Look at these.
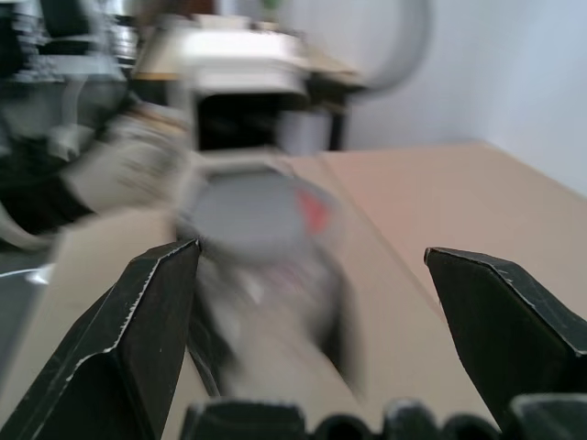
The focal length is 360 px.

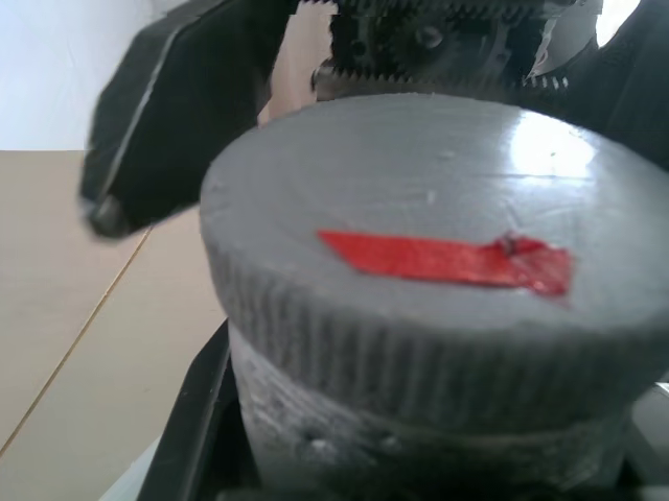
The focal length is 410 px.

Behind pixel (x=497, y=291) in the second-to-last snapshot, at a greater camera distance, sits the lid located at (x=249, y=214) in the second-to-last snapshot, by 4.9 cm.
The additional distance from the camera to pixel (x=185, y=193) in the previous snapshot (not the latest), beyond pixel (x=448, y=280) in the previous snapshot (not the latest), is 4.8 cm.
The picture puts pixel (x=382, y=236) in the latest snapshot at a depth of 5.2 cm.
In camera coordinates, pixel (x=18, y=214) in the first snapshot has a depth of 22.3 cm.
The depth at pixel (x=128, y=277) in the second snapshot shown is 40.8 cm.
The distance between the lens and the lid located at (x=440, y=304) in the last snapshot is 4.6 cm.
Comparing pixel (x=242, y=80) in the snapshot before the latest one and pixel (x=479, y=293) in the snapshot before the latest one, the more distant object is pixel (x=242, y=80) in the snapshot before the latest one.
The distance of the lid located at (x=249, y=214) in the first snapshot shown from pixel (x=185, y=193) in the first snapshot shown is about 3.3 cm.
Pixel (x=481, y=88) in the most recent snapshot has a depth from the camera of 8.6 cm.
